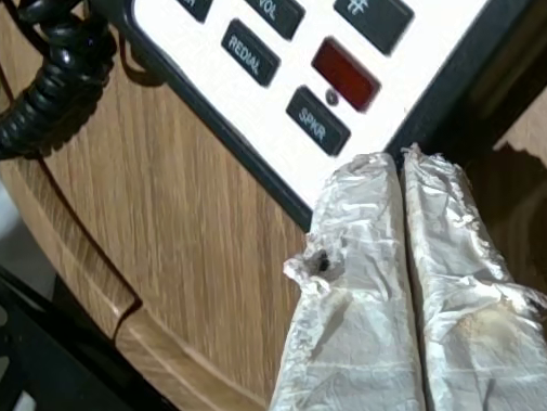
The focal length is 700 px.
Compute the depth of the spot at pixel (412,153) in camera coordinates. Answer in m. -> 0.122 m
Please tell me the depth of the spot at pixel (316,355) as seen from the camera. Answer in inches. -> 3.2 in
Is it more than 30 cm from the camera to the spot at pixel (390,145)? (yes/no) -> no
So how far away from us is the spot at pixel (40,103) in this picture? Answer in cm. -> 22.9 cm
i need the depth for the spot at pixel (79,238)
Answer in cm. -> 25.7 cm
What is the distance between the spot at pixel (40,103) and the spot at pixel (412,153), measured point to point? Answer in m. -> 0.147 m
